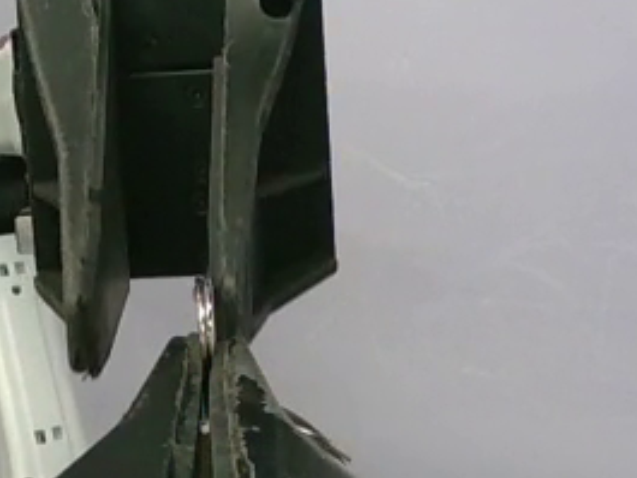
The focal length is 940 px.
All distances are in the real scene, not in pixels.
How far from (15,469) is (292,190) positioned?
372 mm

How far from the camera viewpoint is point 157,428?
0.10m

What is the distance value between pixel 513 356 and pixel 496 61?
0.821 ft

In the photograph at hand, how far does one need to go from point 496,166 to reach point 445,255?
8.4 centimetres

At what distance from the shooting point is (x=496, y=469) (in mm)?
852

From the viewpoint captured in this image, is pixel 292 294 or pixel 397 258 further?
pixel 397 258

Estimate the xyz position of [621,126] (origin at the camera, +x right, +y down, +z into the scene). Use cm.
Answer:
(23.7, -8.9, 77.0)

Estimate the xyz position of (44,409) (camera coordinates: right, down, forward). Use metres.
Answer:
(-0.159, 0.099, 0.533)

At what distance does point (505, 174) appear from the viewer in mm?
782

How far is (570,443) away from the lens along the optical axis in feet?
2.77

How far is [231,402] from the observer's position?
4.37 inches

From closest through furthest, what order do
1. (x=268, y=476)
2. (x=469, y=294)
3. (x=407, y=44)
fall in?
(x=268, y=476) → (x=407, y=44) → (x=469, y=294)

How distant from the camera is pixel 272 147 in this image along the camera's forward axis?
0.21 metres

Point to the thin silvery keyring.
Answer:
(207, 342)

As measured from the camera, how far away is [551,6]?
74.6 cm

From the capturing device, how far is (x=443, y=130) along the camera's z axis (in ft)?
2.54

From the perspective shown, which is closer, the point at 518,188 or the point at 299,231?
the point at 299,231

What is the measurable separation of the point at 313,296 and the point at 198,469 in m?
0.72
